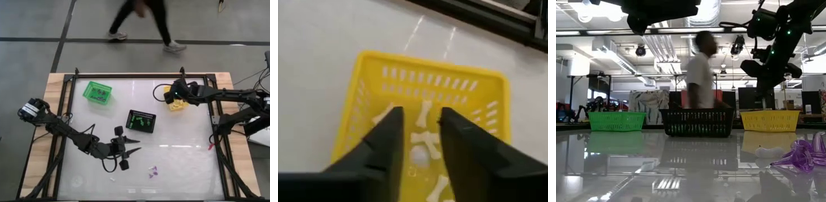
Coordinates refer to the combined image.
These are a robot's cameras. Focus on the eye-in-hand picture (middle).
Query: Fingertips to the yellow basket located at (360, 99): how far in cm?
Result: 9.3 centimetres
